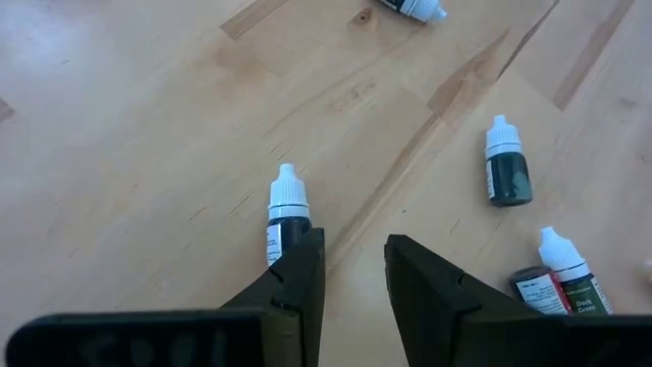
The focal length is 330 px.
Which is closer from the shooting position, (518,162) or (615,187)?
(518,162)

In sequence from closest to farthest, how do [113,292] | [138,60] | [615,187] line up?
[113,292], [138,60], [615,187]

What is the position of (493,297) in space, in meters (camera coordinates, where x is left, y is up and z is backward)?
(-0.033, -0.022, -0.065)

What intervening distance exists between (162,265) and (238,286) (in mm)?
32

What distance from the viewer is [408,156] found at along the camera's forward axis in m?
0.17

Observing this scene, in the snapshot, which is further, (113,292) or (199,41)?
(199,41)

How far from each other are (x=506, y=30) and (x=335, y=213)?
171 mm

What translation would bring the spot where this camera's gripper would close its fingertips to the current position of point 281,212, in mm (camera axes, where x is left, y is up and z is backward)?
(29, 9, -25)

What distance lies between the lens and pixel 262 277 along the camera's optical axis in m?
0.07

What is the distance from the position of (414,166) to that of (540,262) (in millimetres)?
81

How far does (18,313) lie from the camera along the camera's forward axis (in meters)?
0.12

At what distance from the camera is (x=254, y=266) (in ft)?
0.46

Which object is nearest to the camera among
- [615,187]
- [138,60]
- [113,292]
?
[113,292]

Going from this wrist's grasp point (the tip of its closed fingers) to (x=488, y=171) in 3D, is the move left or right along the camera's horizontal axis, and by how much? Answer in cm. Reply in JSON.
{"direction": "right", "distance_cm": 7.2}

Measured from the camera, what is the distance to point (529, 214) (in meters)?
0.17

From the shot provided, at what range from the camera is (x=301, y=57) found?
177 mm

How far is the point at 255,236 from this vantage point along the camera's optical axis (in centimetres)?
14.5

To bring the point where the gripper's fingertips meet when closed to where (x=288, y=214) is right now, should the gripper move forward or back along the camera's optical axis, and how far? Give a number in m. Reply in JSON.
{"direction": "forward", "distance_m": 0.025}

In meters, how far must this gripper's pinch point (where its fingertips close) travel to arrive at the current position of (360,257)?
0.04

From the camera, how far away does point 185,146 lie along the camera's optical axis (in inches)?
5.96

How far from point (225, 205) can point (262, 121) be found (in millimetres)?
45

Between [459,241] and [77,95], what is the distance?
0.19m

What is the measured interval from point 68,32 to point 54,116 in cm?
4.6

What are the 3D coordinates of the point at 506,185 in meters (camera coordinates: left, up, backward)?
(-0.087, 0.001, -0.160)

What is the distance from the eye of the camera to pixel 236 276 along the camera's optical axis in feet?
0.46

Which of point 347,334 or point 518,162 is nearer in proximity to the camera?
point 347,334

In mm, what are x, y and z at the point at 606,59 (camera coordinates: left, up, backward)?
(-190, 87, -223)
